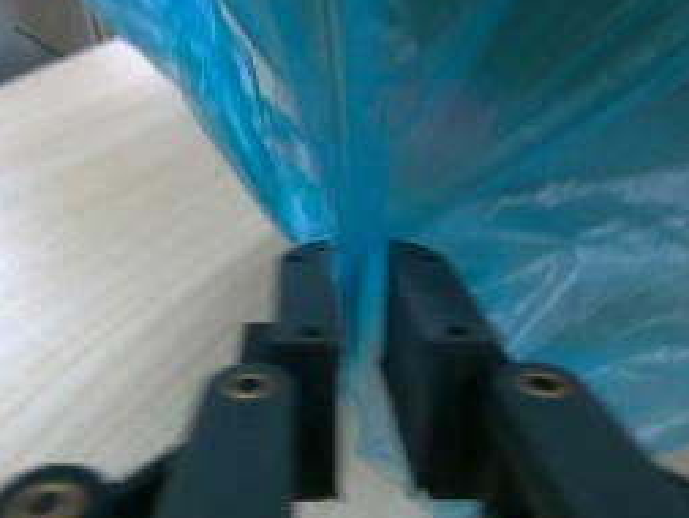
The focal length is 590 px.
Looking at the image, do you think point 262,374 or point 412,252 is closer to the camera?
point 262,374

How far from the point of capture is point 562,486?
5.6cm

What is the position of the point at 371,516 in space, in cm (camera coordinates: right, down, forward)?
(0.9, 8.3, 19.2)

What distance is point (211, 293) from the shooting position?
0.26 metres

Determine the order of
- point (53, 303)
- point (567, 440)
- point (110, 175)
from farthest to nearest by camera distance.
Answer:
point (110, 175) → point (53, 303) → point (567, 440)

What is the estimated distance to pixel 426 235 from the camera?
12.3 centimetres

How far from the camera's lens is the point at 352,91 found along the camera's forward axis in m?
0.09

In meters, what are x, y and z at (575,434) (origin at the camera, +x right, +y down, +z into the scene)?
(0.024, 0.018, 0.063)

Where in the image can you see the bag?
(554, 132)

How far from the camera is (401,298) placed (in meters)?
0.09

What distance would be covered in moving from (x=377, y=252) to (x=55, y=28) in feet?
6.39

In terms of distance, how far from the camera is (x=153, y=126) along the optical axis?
13.71 inches

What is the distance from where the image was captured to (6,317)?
244 millimetres

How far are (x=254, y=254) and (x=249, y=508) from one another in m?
0.22

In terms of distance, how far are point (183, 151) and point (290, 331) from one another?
274 millimetres

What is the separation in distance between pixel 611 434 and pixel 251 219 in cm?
24.3

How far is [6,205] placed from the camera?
0.29m

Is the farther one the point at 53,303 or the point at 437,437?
the point at 53,303
